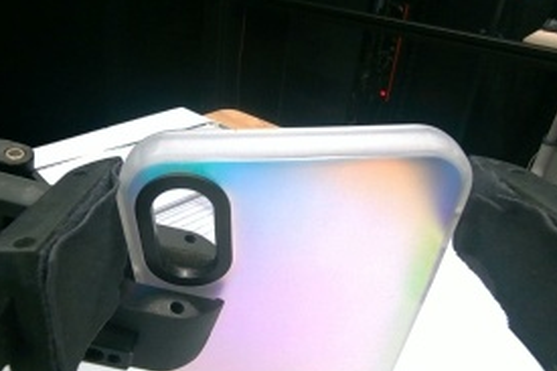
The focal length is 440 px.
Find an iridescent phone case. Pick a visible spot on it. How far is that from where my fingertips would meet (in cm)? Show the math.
Where the fingertips would meet: at (289, 179), depth ≈ 11.2 cm
Iridescent phone case: at (337, 199), depth ≈ 9.5 cm
Ahead = object depth − fingertip depth = 9.5 − 11.2 = -1.7 cm
Right of the fingertips ≈ 0.9 cm
Down from the fingertips ≈ 0.3 cm
Distance = √(ahead² + right² + down²) = √((-1.7)² + 0.9² + 0.3²) = 1.9 cm
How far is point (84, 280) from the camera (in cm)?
7.0
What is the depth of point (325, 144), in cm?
9.1
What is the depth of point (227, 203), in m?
0.096
